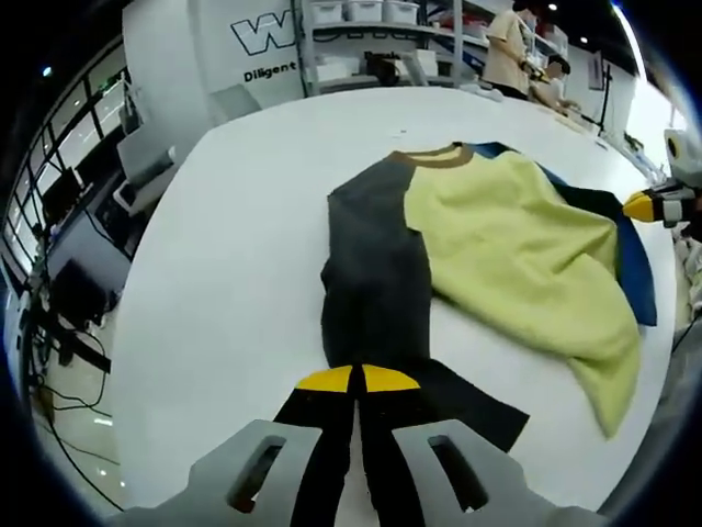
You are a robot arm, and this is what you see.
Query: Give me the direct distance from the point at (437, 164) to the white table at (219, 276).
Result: 29.1 cm
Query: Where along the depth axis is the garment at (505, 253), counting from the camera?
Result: 17.7 cm
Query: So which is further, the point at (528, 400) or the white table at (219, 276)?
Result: the white table at (219, 276)
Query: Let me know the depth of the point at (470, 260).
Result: 17.5 cm
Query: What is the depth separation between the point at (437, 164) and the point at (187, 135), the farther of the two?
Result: 117.0 cm
